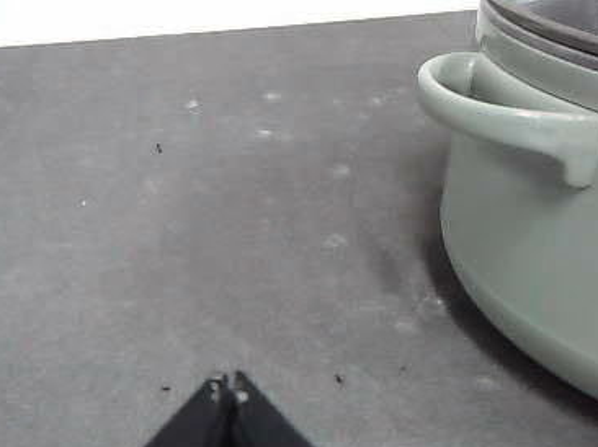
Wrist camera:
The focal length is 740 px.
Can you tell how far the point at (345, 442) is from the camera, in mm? Around 278 millimeters.
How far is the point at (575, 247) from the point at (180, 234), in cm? Looks like 21.7 centimeters.
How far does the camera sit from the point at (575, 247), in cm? That's 26.6 centimeters.
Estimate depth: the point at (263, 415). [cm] I'd estimate 11.1 centimeters.
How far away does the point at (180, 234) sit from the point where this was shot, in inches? Close to 16.2 inches.
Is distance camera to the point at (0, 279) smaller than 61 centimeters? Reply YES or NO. YES.
